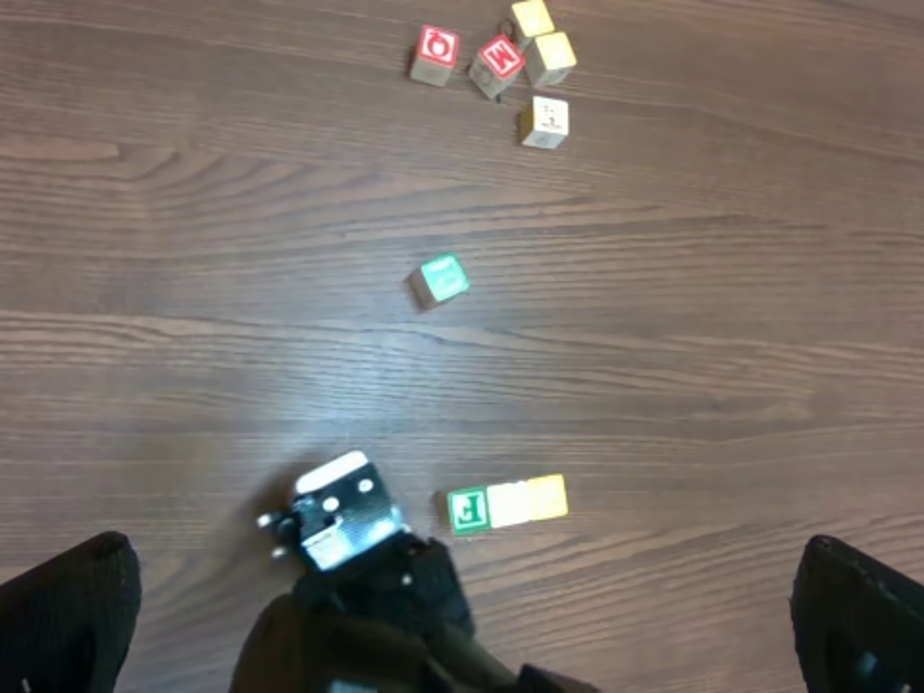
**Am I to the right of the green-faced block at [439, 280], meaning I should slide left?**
yes

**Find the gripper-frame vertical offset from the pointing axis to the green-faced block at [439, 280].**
down: 9 cm

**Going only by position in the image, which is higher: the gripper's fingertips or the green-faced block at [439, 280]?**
the green-faced block at [439, 280]

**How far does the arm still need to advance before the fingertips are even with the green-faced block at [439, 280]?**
37 cm

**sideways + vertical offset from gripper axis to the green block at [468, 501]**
right: 1 cm and down: 22 cm

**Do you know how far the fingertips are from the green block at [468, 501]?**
36 cm

